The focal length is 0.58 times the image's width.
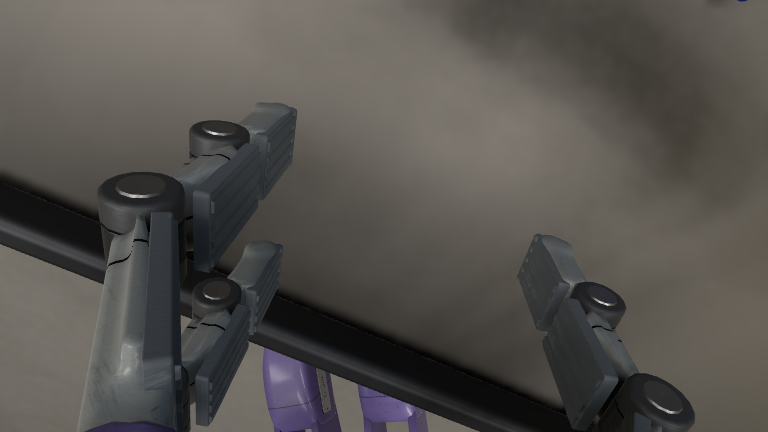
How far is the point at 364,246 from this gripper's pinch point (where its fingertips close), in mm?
191

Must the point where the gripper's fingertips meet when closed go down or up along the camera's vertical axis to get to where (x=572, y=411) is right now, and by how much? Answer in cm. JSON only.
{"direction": "down", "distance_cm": 3.8}

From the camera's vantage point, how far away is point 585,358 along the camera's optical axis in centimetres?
11.4

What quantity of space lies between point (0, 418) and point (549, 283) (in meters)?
3.30

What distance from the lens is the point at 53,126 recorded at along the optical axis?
31.4cm

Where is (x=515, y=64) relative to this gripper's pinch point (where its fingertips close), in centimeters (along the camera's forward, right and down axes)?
(10.2, 6.7, -9.8)

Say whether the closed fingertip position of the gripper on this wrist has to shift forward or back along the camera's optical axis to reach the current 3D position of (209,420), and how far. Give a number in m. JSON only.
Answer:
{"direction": "back", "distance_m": 0.029}

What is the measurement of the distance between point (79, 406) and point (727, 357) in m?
2.75

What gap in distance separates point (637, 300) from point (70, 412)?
2.82m

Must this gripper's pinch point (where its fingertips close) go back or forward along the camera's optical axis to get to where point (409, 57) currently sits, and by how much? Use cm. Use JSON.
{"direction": "forward", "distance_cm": 10.6}

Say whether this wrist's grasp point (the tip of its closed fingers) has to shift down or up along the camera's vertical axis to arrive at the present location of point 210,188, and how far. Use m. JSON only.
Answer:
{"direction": "up", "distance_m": 0.018}

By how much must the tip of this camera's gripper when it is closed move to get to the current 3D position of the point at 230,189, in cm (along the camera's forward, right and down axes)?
(-5.5, -4.1, -1.8)

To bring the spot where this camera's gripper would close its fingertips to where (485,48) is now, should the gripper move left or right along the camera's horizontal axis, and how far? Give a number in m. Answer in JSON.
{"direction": "right", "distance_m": 0.049}

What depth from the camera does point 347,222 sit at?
33.2 centimetres

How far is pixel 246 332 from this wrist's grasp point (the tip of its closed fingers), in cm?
5.8

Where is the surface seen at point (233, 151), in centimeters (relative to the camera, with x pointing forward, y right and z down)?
(10.8, -3.6, -1.5)

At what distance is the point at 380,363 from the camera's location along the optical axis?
1.221 feet

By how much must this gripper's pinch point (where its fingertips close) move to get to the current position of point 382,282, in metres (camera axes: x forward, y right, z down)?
(0.208, -0.009, 0.041)

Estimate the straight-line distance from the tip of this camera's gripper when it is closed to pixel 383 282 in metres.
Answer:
0.21

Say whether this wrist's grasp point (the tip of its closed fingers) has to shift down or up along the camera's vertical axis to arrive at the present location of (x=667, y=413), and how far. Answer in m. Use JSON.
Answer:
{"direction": "down", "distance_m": 0.031}
